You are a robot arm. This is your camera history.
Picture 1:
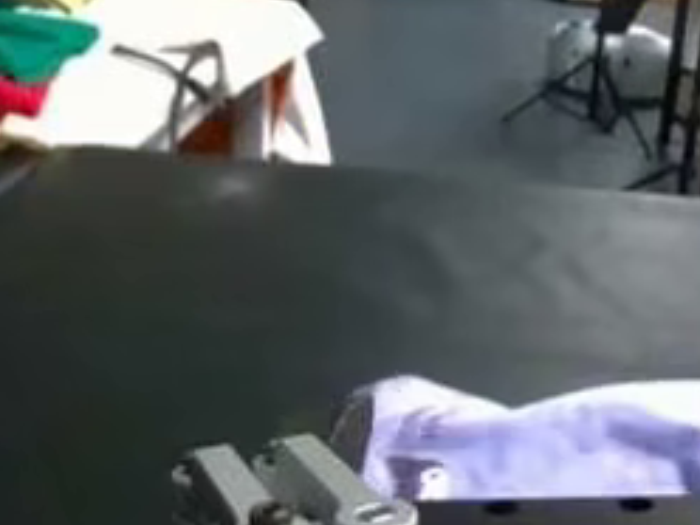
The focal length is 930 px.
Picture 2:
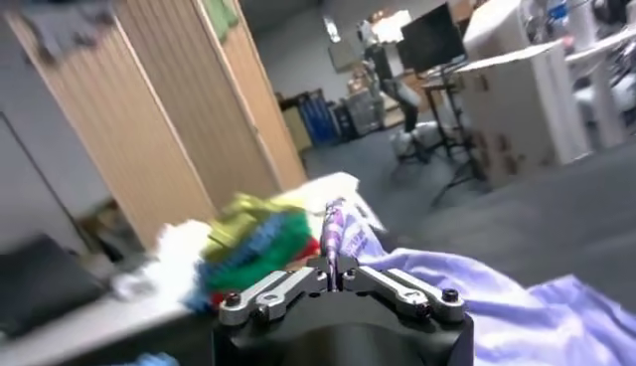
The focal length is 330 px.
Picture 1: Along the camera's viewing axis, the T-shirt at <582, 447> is 0.266 m out.
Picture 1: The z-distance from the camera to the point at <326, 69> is 3.994 m.
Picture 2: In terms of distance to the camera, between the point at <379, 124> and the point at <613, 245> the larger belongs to the point at <379, 124>.
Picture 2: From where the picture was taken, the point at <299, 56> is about 7.104 m away.
